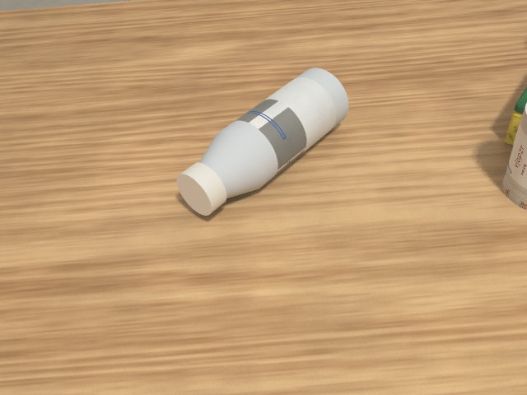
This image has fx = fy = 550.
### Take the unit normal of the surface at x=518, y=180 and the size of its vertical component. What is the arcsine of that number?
2°.

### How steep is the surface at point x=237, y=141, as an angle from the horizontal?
23°.

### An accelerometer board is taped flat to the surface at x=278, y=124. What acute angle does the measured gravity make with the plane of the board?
57°.

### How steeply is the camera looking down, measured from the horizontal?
44°.

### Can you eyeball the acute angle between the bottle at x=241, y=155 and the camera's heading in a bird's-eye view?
45°.

